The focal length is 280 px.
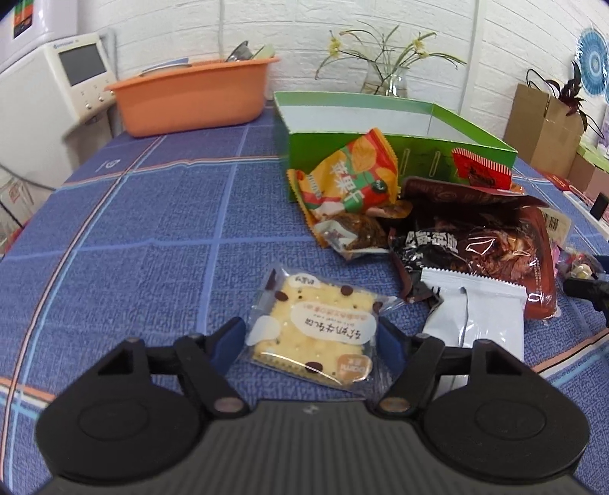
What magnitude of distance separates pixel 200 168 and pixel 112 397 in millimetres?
316

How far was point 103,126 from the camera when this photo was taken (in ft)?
1.703

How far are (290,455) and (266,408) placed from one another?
0.62 inches

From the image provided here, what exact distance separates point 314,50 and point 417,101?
32.9cm

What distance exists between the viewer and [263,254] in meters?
0.214

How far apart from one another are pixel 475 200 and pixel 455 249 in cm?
4.6

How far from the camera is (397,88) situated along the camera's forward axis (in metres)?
0.532

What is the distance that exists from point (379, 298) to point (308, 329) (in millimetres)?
45

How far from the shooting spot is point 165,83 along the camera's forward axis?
1.148ft

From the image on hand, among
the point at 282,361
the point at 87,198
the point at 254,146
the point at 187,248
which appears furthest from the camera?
the point at 254,146

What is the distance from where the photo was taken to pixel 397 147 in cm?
25.2

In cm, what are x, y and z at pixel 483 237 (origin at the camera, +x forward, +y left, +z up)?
(19.6, -13.4, 1.2)

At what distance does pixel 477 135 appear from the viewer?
33.3 centimetres

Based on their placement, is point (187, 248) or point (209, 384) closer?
point (209, 384)

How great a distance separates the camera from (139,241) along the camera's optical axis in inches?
8.49

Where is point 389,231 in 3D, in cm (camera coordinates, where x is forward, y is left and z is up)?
(21.1, -5.7, 1.6)

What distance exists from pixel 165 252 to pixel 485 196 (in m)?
0.258

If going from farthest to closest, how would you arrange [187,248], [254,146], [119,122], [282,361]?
[119,122] > [254,146] > [187,248] > [282,361]

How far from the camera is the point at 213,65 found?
1.121 ft

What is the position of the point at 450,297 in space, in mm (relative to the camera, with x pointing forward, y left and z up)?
(148, -78, -25)

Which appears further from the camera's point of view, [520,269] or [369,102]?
[369,102]

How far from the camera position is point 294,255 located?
0.214 m
